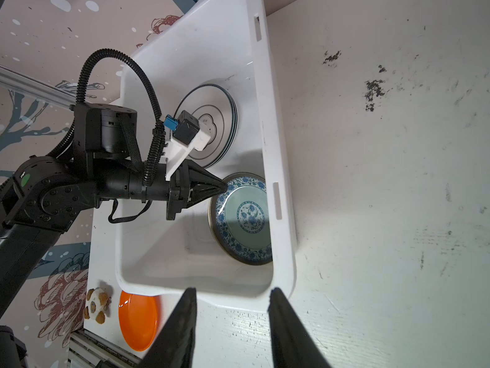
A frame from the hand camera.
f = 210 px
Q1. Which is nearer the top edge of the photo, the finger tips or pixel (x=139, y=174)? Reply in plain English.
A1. Pixel (x=139, y=174) is closer to the top edge than the finger tips.

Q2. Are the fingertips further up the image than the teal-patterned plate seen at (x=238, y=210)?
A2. No.

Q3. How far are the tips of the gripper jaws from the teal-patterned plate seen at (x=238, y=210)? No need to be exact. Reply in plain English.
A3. Measured from the fingertips, the teal-patterned plate seen at (x=238, y=210) is 30 cm away.

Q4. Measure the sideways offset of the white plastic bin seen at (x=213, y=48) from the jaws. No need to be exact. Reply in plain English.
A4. For the fingers to line up with the white plastic bin seen at (x=213, y=48), the hand should shift 3 cm to the left.

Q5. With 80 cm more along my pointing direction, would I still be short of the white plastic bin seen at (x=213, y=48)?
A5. no

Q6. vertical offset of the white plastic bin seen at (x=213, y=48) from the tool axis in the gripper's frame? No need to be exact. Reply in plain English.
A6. The up/down offset of the white plastic bin seen at (x=213, y=48) from the tool axis, in the tool frame, is 12 cm up.

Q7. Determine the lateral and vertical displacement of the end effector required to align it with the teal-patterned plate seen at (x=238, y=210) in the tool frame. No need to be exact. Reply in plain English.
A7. To center the teal-patterned plate seen at (x=238, y=210) on the tool axis, the gripper moves 2 cm to the right and 14 cm down.

